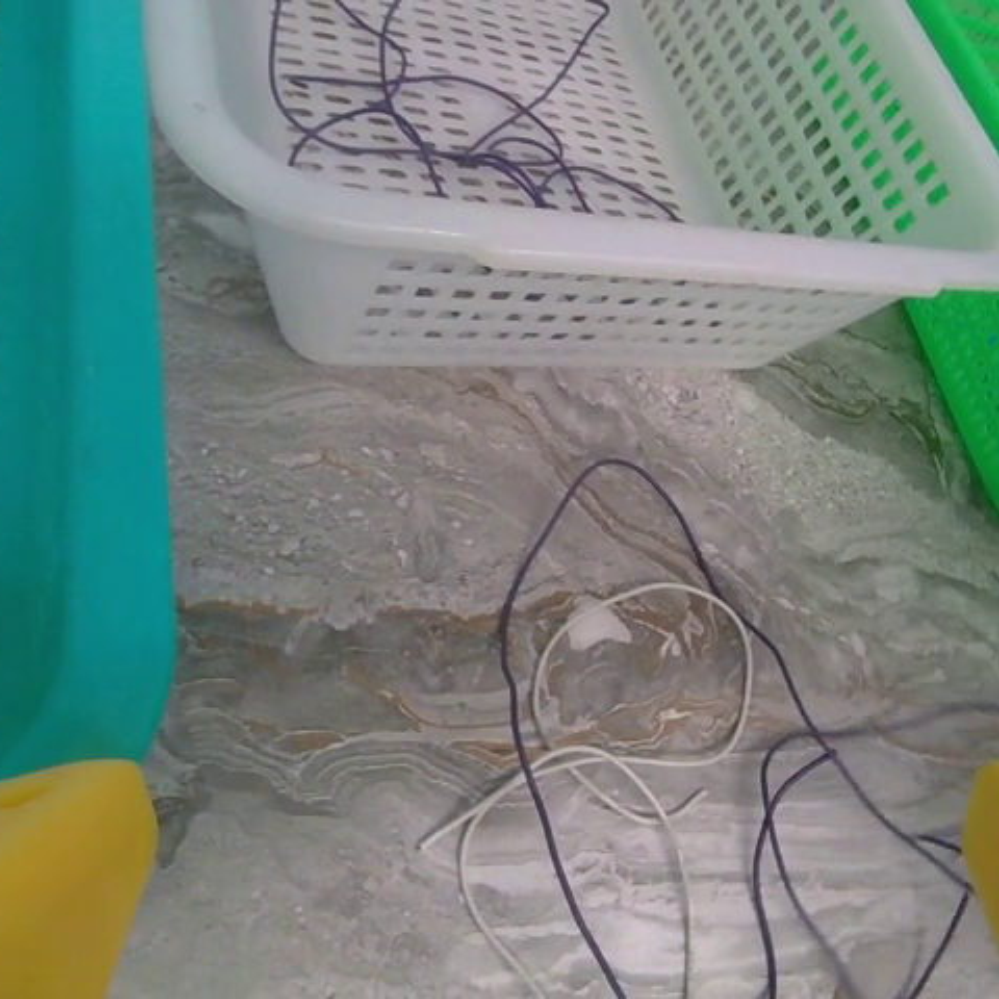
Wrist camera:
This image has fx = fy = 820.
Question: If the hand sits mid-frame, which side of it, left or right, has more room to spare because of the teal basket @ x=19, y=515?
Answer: right

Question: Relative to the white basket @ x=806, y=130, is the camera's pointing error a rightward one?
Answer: no

